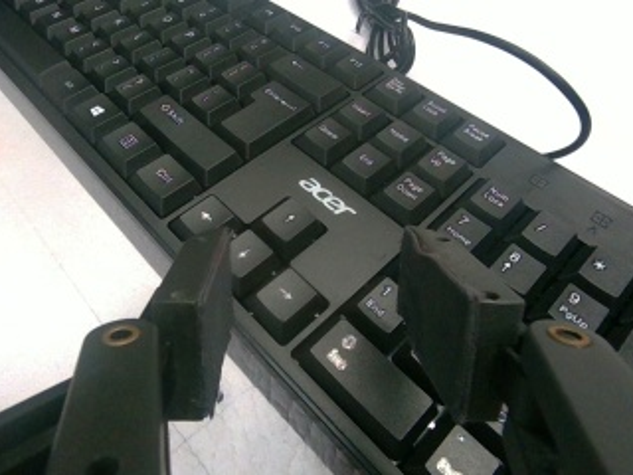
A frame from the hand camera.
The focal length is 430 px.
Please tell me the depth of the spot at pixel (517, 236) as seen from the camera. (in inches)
5.6 in
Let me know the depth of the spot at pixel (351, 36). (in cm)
24.6 cm
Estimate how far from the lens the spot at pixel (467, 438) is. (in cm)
10.7 cm
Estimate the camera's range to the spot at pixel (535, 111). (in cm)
21.8 cm
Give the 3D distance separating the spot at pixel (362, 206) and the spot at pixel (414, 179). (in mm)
21 mm
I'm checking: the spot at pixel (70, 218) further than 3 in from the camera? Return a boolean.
True
